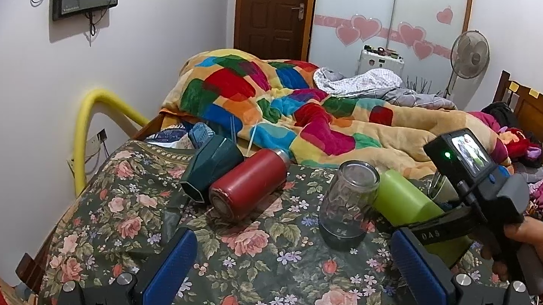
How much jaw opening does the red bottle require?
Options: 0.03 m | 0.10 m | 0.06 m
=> 0.06 m
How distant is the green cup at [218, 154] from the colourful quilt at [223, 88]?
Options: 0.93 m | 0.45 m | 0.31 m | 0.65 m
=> 0.45 m
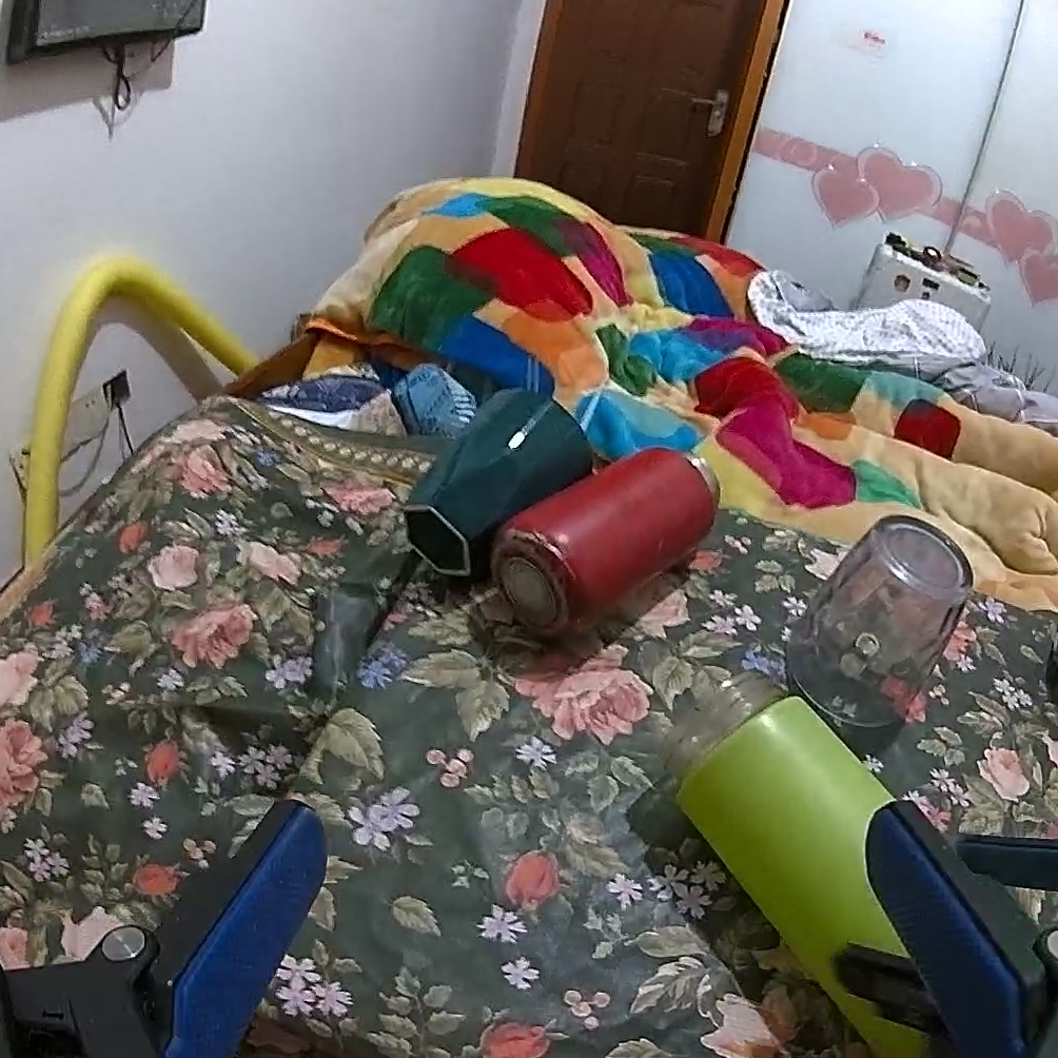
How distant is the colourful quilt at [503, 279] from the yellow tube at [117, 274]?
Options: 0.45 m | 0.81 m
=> 0.81 m
